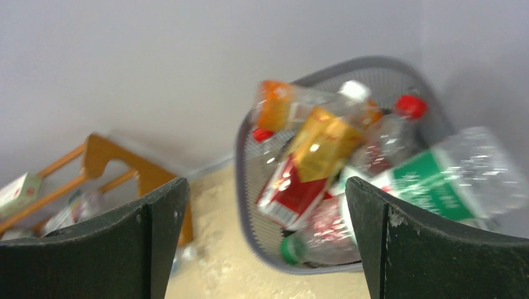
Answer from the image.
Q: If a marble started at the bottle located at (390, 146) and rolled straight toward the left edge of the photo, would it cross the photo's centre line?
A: yes
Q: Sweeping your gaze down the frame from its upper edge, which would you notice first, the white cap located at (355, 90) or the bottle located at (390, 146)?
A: the white cap
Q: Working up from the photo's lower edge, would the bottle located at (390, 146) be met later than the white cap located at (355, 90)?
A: no
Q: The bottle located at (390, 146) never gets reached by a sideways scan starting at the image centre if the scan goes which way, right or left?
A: left
